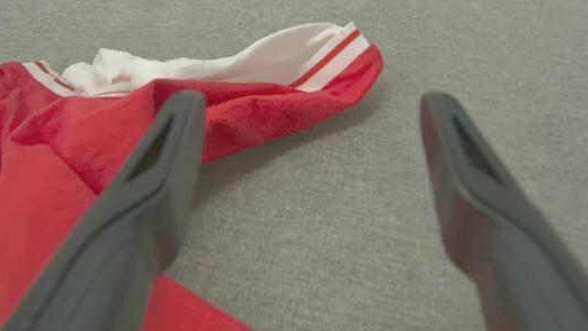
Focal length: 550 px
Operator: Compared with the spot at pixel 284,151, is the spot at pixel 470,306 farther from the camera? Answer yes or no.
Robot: No.
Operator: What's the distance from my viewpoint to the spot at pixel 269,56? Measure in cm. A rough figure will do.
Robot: Approximately 27cm.
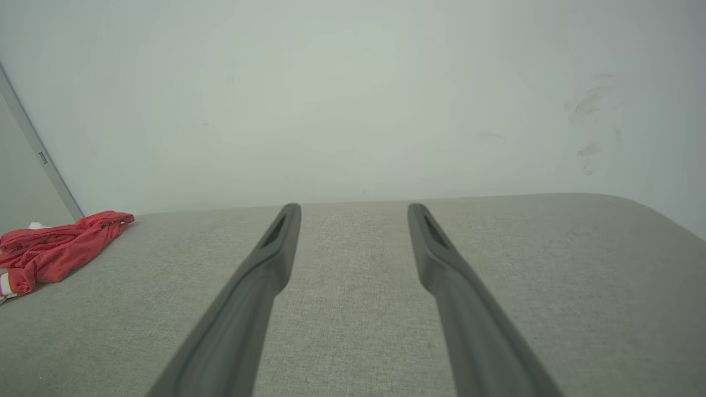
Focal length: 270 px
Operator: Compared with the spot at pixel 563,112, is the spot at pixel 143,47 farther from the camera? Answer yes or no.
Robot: Yes.
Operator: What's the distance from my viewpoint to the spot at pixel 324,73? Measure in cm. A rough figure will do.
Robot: Approximately 57cm.
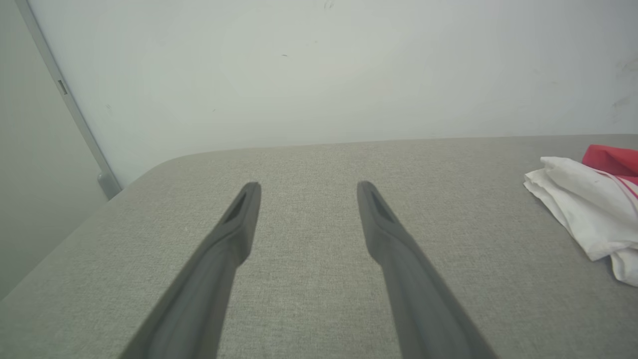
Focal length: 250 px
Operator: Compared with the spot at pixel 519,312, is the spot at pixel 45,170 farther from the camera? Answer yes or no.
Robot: Yes.
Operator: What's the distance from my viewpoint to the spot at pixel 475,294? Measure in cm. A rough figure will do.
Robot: Approximately 20cm.
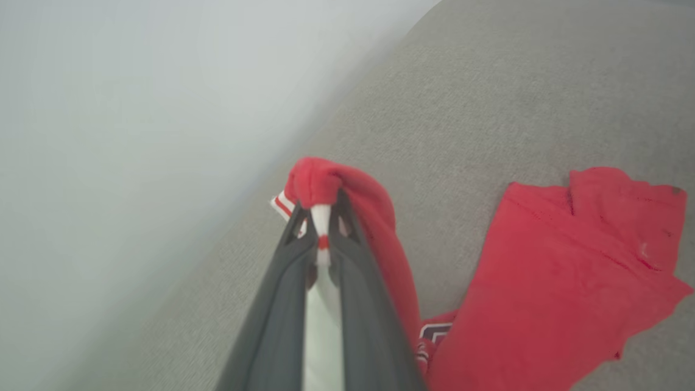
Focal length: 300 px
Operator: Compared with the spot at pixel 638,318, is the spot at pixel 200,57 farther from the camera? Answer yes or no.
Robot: Yes.
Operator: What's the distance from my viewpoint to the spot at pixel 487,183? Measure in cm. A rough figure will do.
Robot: Approximately 31cm.
